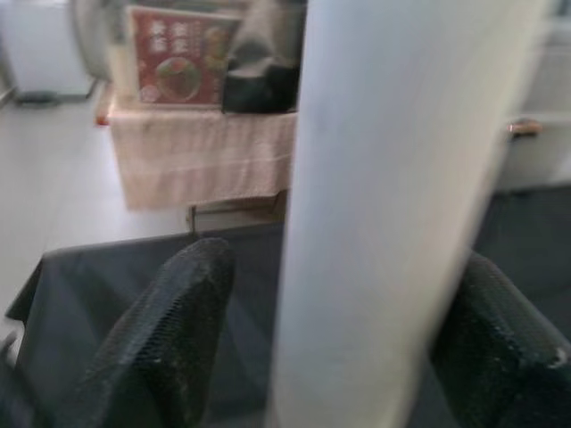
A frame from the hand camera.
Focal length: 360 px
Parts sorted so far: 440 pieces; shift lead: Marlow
**Along the viewing direction, how far away is the leg at [392, 178] in m?**
About 0.052 m.

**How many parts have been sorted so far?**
440 pieces

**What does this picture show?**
A blurry close-up of a smooth white post-like object between two dark gripper fingers, with a cloth-covered table holding a red package and a dark bag in the background.

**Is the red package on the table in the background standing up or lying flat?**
Standing up

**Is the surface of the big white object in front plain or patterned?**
Plain

**What's the range from the camera to the surface at [403, 316] in m?**
About 0.062 m.

